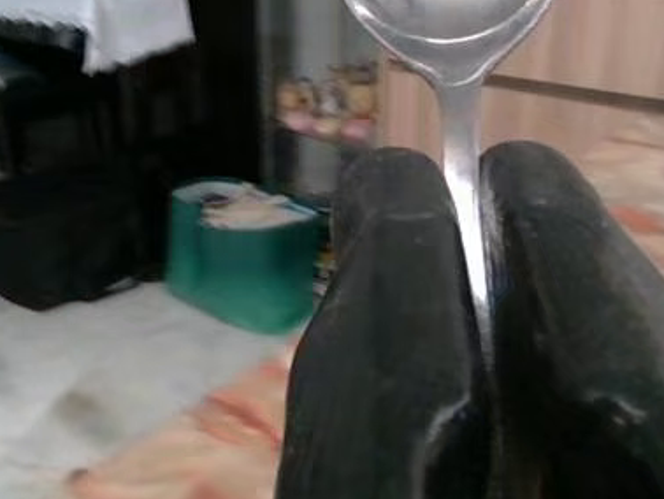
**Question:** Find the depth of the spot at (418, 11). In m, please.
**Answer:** Roughly 0.108 m

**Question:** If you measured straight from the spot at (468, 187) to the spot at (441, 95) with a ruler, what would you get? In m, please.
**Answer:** Roughly 0.017 m

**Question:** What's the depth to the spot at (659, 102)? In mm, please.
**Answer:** Roughly 907 mm

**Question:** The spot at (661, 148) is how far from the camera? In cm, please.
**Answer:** Roughly 71.2 cm

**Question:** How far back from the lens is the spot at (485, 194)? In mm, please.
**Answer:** Roughly 89 mm

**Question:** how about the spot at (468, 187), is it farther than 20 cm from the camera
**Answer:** No

